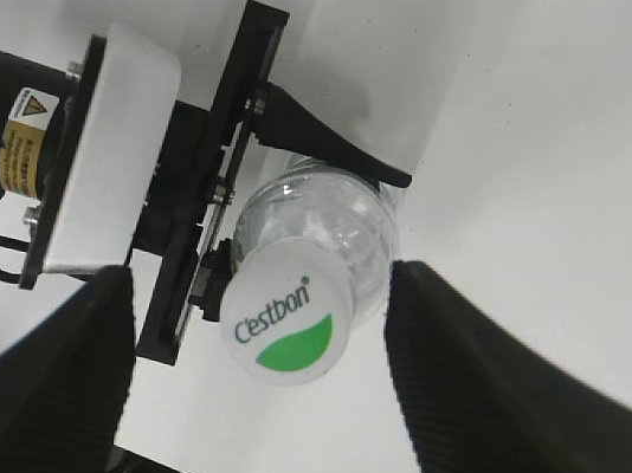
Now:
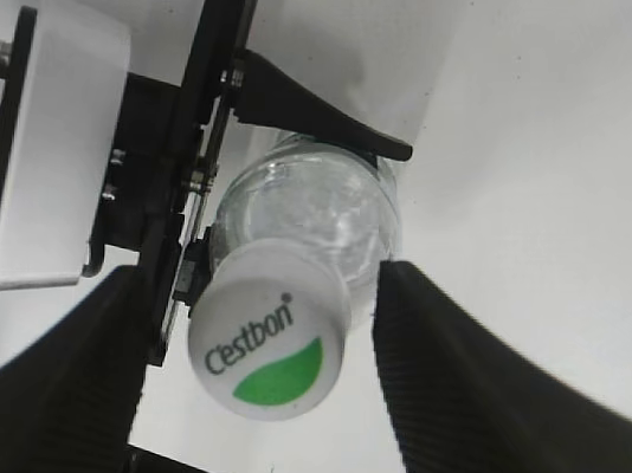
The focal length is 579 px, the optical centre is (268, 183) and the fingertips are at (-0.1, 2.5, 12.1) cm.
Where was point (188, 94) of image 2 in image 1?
[216, 117]
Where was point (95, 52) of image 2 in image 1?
[152, 76]
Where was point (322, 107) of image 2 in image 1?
[333, 136]
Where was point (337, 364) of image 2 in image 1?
[344, 340]
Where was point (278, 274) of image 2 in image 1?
[299, 262]
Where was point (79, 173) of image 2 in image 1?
[131, 176]
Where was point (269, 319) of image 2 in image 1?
[289, 297]
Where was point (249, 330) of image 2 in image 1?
[272, 306]
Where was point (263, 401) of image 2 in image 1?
[280, 367]
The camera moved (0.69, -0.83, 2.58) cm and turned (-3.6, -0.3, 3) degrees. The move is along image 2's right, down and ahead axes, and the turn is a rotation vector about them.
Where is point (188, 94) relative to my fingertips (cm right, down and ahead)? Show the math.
Same point in image 1: (216, 117)
Lens distortion: small
With the camera's turn undone = (216, 117) rotated by (3.6, 0.3, -3) degrees = (214, 83)
Parallax in x = 214 - 188 = 26 px
Pixels from centre = 214 - 268 = -54 px
Depth = (focal length · move right - pixels from centre · move ahead) / parallax = (579 · 0.69 - (-54) · 2.58) / 26 = (399.51 - (-139.32)) / 26 = 538.83 / 26 = 20.7 cm
Right of the camera = (x - centre x) · depth / focal length = (188 - 268) · 20.7 / 579 = -2.9 cm
Down from the camera = (y - centre y) · depth / focal length = (94 - 183) · 20.7 / 579 = -3.2 cm
From the fingertips = (right, down, depth) - fingertips = (-2.9, -3.2, 20.7) - (-0.1, 2.5, 12.1) = (-2.8, -5.7, 8.6) cm
Between the fingers? no
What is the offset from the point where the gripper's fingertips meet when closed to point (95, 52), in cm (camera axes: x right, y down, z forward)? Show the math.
Same point in image 1: (152, 76)
Lens distortion: small
With the camera's turn undone = (152, 76) rotated by (3.6, 0.3, -3) degrees = (147, 44)
Parallax in x = 147 - 95 = 52 px
Pixels from centre = 147 - 268 = -121 px
Depth = (focal length · move right - pixels from centre · move ahead) / parallax = (579 · 0.69 - (-121) · 2.58) / 52 = (399.51 - (-312.18)) / 52 = 711.69 / 52 = 13.7 cm
Right of the camera = (x - centre x) · depth / focal length = (95 - 268) · 13.7 / 579 = -4.1 cm
Down from the camera = (y - centre y) · depth / focal length = (52 - 183) · 13.7 / 579 = -3.1 cm
From the fingertips = (right, down, depth) - fingertips = (-4.1, -3.1, 13.7) - (-0.1, 2.5, 12.1) = (-4.0, -5.6, 1.6) cm
Between the fingers? no
